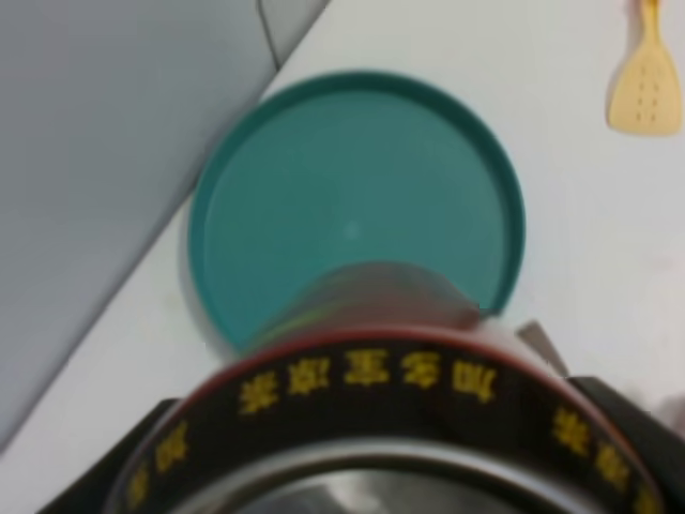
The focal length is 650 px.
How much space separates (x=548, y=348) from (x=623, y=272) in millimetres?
71

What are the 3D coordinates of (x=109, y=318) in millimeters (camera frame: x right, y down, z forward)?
(-155, 37, 424)

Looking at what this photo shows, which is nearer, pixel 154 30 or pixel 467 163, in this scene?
pixel 154 30

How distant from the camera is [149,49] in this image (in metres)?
0.339

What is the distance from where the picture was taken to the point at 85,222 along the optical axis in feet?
1.223

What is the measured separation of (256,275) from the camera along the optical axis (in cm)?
42.9

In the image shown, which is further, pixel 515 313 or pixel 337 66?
pixel 337 66

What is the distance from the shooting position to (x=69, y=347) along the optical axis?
422 mm

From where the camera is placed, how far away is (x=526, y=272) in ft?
1.393

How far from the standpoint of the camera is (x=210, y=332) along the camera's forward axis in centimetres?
41.9

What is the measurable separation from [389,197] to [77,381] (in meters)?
0.234

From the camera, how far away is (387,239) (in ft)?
1.423

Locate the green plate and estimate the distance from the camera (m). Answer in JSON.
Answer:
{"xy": [353, 214], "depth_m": 0.441}

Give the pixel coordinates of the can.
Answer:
[375,402]

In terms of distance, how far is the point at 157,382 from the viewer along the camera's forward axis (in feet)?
1.346

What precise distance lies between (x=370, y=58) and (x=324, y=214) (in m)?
0.133

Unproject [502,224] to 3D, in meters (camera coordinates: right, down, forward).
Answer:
(0.102, -0.024, 0.429)

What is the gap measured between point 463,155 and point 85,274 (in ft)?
0.848
